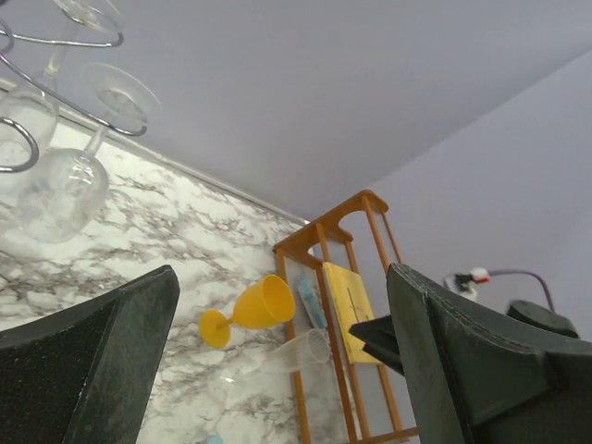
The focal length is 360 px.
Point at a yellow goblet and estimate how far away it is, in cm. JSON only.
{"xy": [265, 305], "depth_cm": 58.1}
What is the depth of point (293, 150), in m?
0.910
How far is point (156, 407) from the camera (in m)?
0.533
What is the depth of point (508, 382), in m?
0.065
